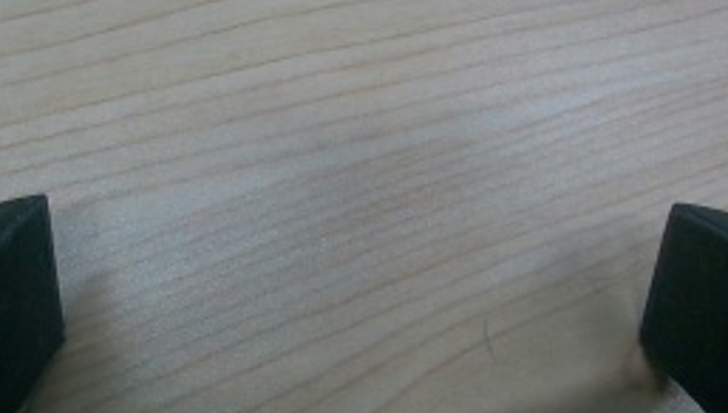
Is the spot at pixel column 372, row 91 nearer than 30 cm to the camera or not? yes
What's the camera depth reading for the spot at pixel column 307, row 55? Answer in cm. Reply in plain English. It's roughly 12.3 cm from the lens.
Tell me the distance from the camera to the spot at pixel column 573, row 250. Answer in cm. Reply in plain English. The depth is 11.2 cm.
